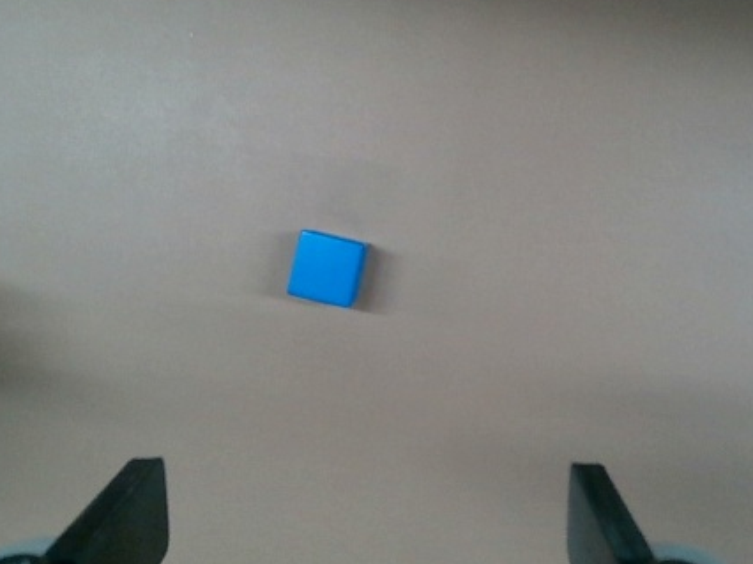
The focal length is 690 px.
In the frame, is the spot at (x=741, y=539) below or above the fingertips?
below

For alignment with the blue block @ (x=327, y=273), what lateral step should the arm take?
left by 5.5 cm

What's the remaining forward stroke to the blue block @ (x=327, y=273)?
35.0 cm

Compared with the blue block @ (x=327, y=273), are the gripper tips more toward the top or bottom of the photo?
bottom

